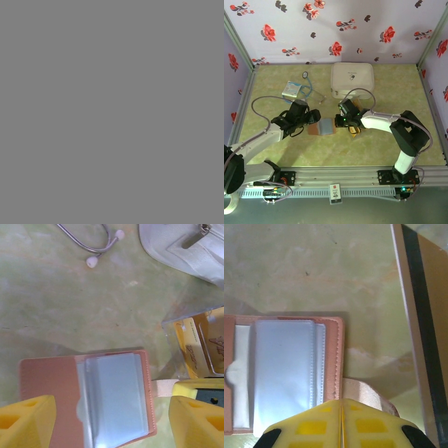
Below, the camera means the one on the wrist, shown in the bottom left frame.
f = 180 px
Is it the spot at pixel (29,279) or the spot at pixel (110,274) that's farther from the camera?
spot at pixel (110,274)

Is it the credit cards at (219,343) or the spot at pixel (82,408) that's farther from the camera?
credit cards at (219,343)

Is it the spot at pixel (163,356) or the spot at pixel (71,421) that's farther from the camera?
spot at pixel (163,356)

Say the depth of the spot at pixel (131,345). (Unit: m) Round it. Leave out the unit.
0.23

Tell me the distance between the credit cards at (219,343) and the spot at pixel (82,408). (Unit: m) Round it. Leave out the unit.
0.19

Compute the depth of the spot at pixel (163,247) in camera coordinates. (Unit: m) Round it. Leave out the unit.
0.25

